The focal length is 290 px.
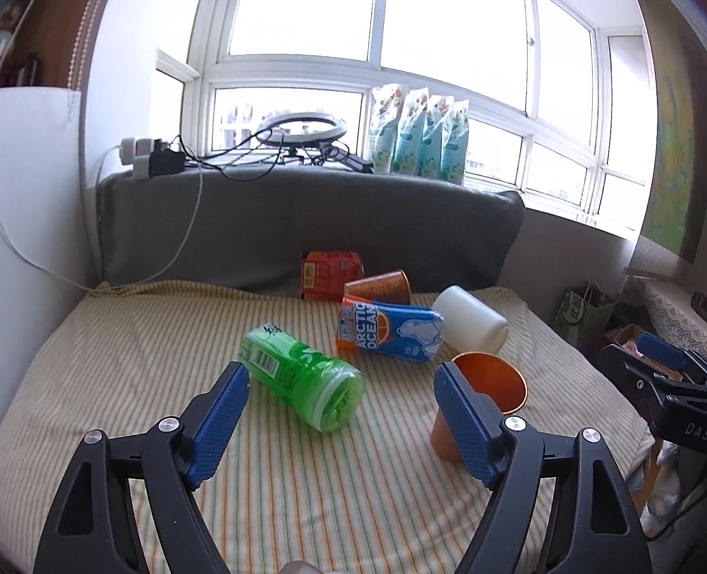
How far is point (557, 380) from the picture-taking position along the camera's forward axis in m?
0.316

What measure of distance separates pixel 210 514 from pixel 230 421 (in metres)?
0.154

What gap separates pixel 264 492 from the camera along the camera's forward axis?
17.9 cm

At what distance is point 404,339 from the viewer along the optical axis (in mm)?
322

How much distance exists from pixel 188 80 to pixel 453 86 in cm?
114.4

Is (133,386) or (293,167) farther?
(293,167)

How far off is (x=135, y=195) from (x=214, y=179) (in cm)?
15.6

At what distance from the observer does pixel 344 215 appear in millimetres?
468

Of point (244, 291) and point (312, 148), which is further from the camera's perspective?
point (312, 148)

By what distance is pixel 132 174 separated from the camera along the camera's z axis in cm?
37.2

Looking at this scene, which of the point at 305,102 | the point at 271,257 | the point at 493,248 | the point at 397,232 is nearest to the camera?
the point at 271,257

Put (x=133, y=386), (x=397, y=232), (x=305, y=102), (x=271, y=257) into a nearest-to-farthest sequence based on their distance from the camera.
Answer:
1. (x=133, y=386)
2. (x=271, y=257)
3. (x=397, y=232)
4. (x=305, y=102)

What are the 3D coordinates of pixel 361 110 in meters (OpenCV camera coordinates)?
(0.041, -0.754, 1.081)

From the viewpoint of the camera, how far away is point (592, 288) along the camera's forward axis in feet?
2.207

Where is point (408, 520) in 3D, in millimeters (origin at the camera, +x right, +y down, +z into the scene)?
(45, 180, 168)

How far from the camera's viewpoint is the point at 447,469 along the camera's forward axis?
21.2 centimetres

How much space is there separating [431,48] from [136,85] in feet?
4.008

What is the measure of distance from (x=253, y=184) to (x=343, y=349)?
282mm

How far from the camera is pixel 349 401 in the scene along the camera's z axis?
244mm

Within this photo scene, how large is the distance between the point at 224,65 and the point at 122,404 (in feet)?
4.009

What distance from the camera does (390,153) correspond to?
606mm

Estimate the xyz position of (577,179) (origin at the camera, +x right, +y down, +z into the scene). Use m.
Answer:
(1.488, -0.707, 1.398)

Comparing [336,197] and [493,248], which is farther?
[493,248]
